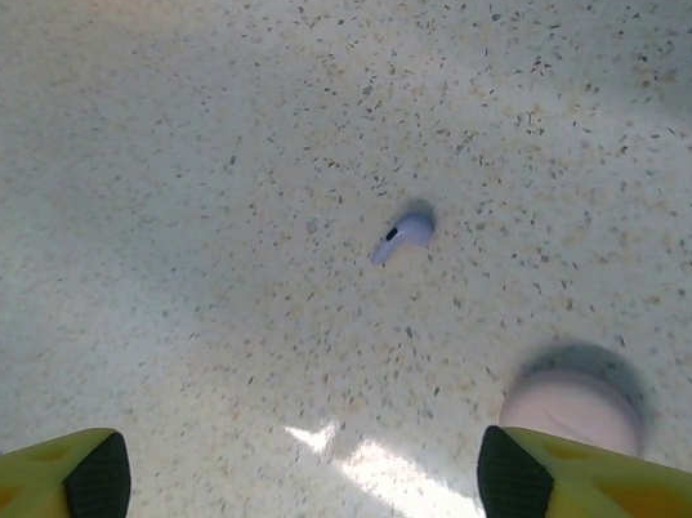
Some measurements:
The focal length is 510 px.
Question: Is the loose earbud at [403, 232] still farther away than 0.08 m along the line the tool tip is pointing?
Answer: Yes.

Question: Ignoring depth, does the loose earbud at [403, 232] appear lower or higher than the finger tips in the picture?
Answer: Higher.

